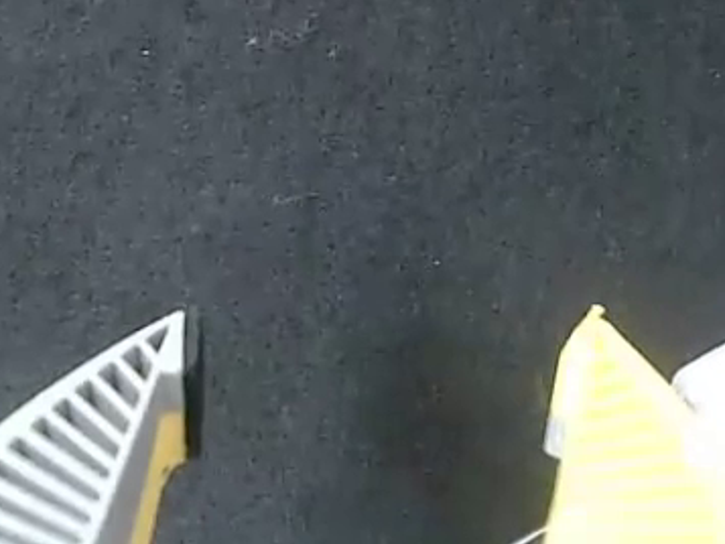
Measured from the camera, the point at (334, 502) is 170 mm away.
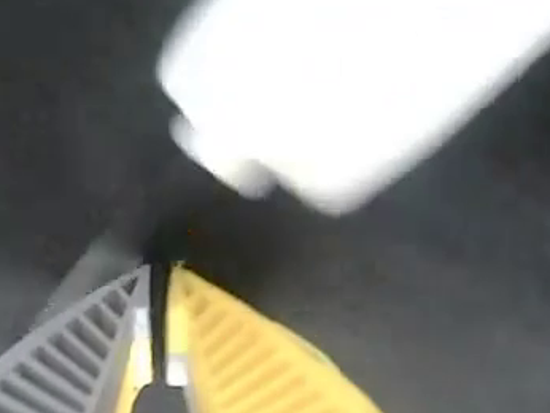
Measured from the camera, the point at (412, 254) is 114 mm away.
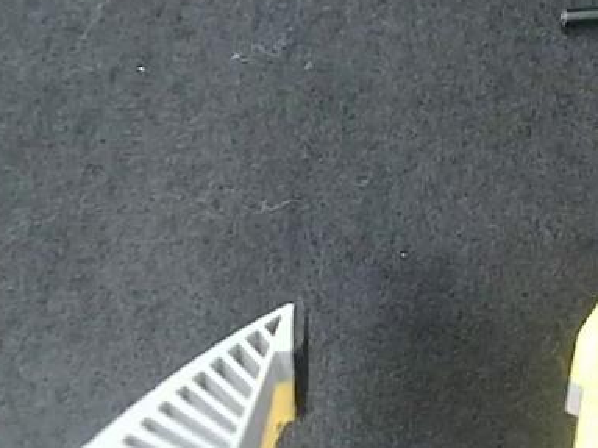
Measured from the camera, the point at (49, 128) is 172 mm away.
